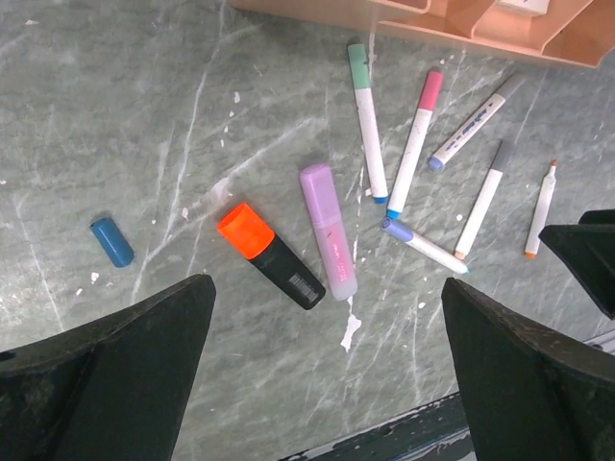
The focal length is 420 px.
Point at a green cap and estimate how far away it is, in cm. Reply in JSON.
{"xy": [357, 55], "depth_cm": 28.9}
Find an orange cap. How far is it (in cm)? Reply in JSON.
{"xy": [244, 230], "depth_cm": 28.0}
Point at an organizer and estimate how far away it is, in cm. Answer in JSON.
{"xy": [575, 37], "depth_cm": 38.2}
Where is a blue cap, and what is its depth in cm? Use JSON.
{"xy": [394, 228], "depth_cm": 35.5}
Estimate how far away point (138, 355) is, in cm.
9.5
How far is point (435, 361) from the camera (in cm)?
45.9
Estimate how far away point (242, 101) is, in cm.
27.0
